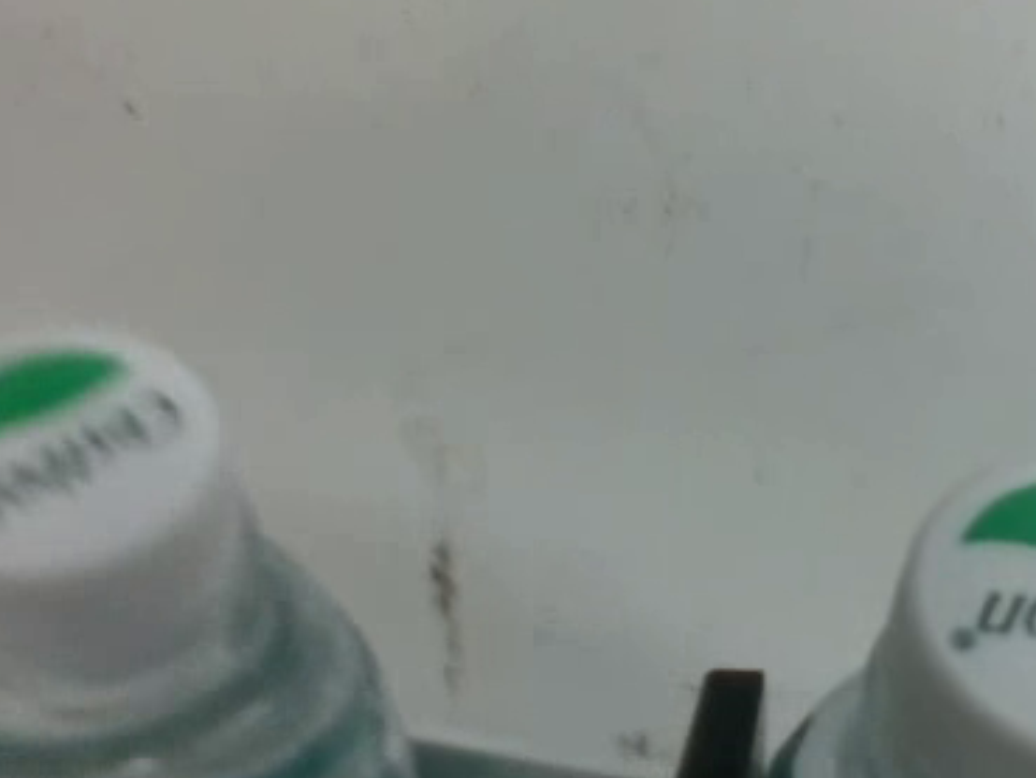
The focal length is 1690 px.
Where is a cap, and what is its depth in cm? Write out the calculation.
Position in the image: (65, 506)
Opposite edges: (11, 344), (121, 672)
Span in the image = sqrt((121 - 11)**2 + (672 - 344)**2) = 346 px
Physical span ~ 3.4 cm
Distance = focal length * physical span / span in the image = 1690 * 3.4 / 346 = 16.6 cm
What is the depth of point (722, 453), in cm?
41.2
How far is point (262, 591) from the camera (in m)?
0.181
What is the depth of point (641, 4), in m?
0.529
